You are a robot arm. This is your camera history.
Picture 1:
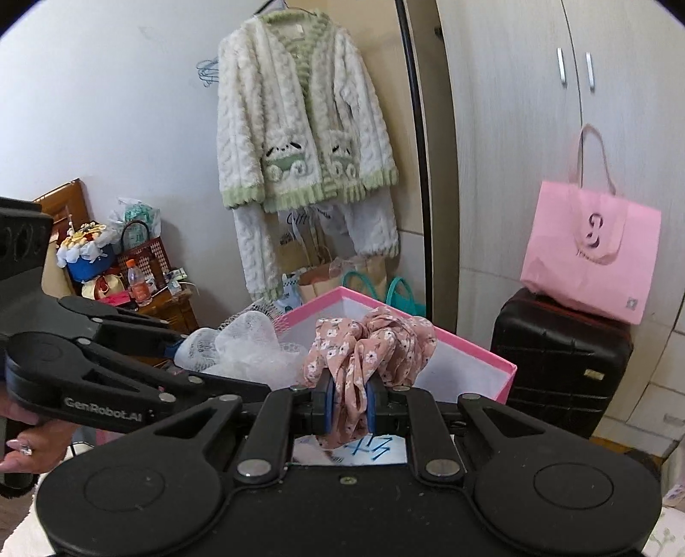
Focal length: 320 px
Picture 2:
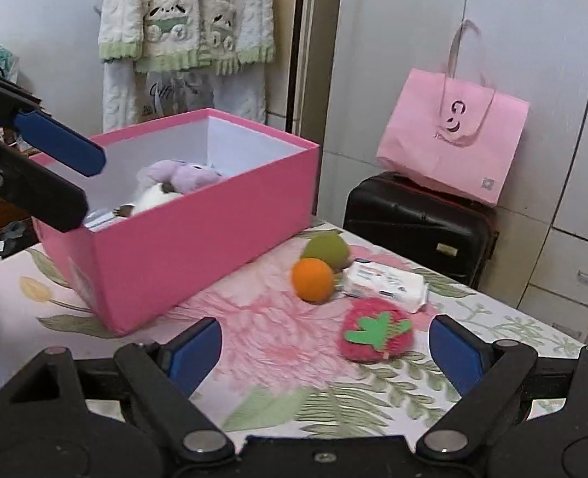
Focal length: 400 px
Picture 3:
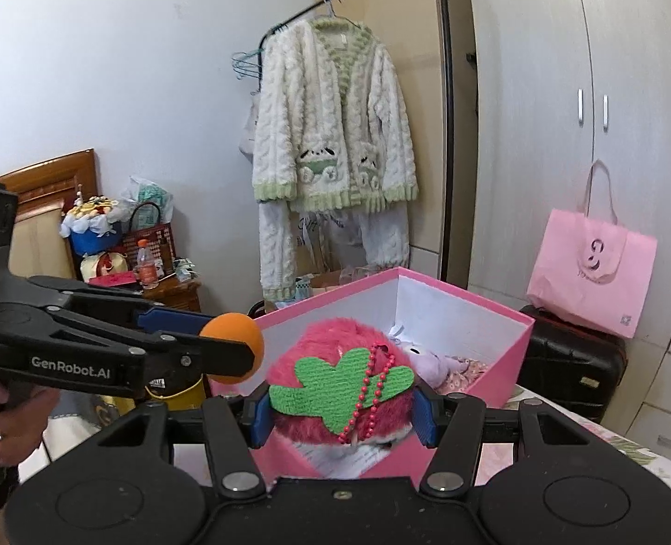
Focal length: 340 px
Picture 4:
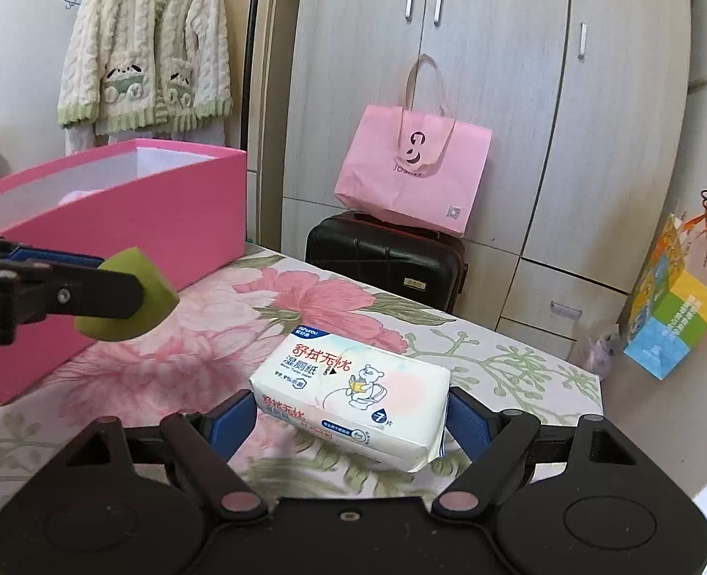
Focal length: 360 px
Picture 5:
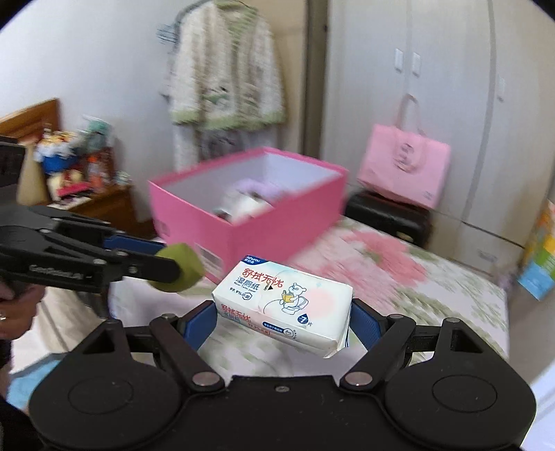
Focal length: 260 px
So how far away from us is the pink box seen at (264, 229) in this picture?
approx. 314 millimetres
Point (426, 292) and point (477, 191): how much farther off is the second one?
approx. 464 millimetres
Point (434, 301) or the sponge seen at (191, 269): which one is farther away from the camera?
point (434, 301)
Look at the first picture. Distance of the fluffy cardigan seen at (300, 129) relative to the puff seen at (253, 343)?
approx. 806 millimetres
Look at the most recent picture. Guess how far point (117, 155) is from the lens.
approx. 1260 millimetres
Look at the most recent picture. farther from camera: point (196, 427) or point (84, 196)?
point (84, 196)
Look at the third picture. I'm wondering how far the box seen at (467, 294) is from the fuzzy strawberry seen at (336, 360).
approx. 315 millimetres
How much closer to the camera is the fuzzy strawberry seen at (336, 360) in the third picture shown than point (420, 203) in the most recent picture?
704 millimetres
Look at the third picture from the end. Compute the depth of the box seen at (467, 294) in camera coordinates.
approx. 395 millimetres
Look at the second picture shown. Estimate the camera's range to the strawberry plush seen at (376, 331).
approx. 324 millimetres
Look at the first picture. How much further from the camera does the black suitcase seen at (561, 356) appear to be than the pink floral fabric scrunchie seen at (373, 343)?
approx. 449 millimetres
